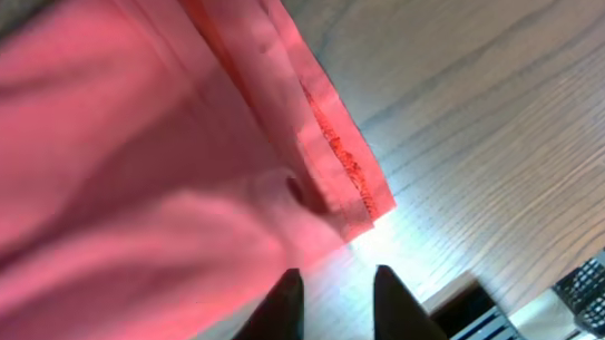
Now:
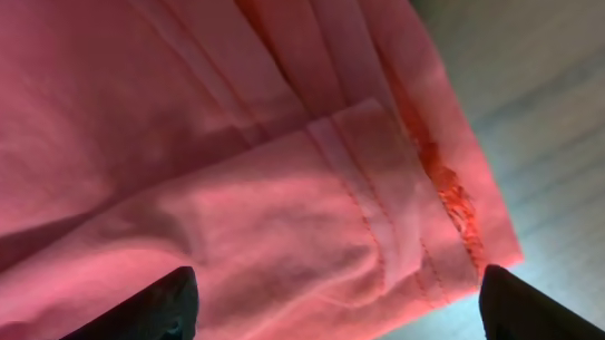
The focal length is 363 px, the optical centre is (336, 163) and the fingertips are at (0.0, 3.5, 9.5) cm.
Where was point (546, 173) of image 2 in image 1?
[405, 153]
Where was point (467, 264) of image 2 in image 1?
[364, 211]
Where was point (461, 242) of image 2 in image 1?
[360, 198]
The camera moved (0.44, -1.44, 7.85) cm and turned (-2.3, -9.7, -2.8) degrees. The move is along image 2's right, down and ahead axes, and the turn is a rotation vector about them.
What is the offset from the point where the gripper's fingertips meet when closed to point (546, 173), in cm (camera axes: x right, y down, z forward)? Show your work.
Match in image 1: (405, 153)
Lens distortion: small
Corrected for the turn = (405, 153) rotated by (2.3, 9.7, 2.8) degrees = (472, 143)
Shift in x = 472 - 546 = -74 px
Pixels from centre = 472 - 336 = 136 px
Depth = (focal length * move right - pixels from centre * move ahead) / shift = (363 * 0.44 - 136 * 7.85) / (-74) = (159.72 - 1067.6) / (-74) = -907.88 / (-74) = 12.3 cm
Right of the camera = (x - centre x) * depth / focal length = (546 - 336) * 12.3 / 363 = 7.1 cm
Down from the camera = (y - centre y) * depth / focal length = (173 - 163) * 12.3 / 363 = 0.3 cm
Offset = (right, down, depth) - fingertips = (7.1, 0.3, 12.3) - (0.0, 3.5, 9.5) = (7.1, -3.2, 2.8) cm
Would the fingertips close on that exact spot? no
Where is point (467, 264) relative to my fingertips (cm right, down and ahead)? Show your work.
Match in image 1: (364, 211)
Lens distortion: small
Corrected for the turn = (364, 211) rotated by (2.3, 9.7, 2.8) degrees = (425, 200)
Shift in y = 200 - 264 = -64 px
Pixels from centre = 200 - 163 = 37 px
Depth = (focal length * move down - pixels from centre * move ahead) / shift = (363 * (-1.44) - 37 * 7.85) / (-64) = (-522.72 - 290.45) / (-64) = -813.17 / (-64) = 12.7 cm
Right of the camera = (x - centre x) * depth / focal length = (467 - 336) * 12.7 / 363 = 4.6 cm
Down from the camera = (y - centre y) * depth / focal length = (264 - 163) * 12.7 / 363 = 3.5 cm
Offset = (right, down, depth) - fingertips = (4.6, 3.5, 12.7) - (0.0, 3.5, 9.5) = (4.6, 0.0, 3.2) cm
Would the fingertips close on that exact spot? no
